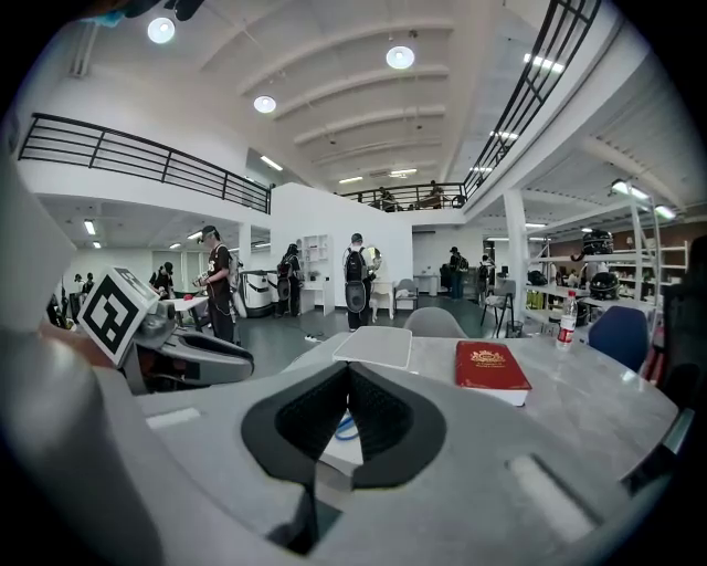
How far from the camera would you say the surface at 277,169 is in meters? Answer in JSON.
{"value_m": 5.57}
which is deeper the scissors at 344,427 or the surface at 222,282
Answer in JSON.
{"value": "surface at 222,282"}
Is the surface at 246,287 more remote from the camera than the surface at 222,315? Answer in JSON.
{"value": true}
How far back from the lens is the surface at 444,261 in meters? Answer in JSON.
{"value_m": 5.31}
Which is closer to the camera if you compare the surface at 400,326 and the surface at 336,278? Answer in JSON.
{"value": "surface at 400,326"}
